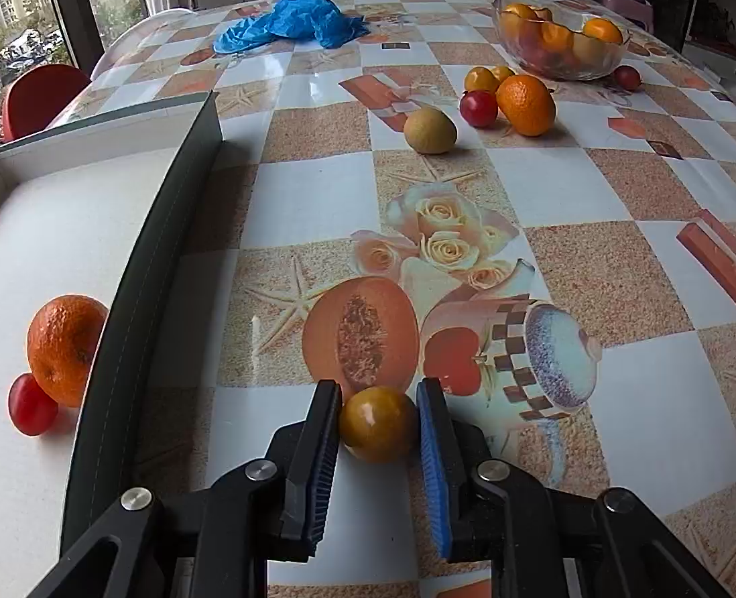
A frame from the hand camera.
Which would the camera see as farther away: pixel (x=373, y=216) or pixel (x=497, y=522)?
pixel (x=373, y=216)
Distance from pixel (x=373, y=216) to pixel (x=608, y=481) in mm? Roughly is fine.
141
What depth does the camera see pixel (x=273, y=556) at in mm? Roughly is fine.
67
